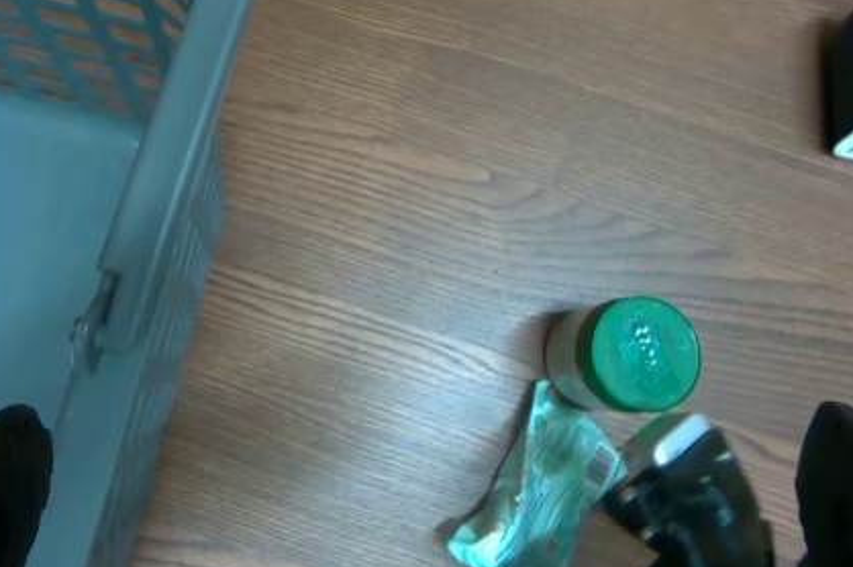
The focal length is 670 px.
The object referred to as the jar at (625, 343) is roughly 96 millimeters long.
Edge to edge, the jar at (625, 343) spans 61 millimeters.
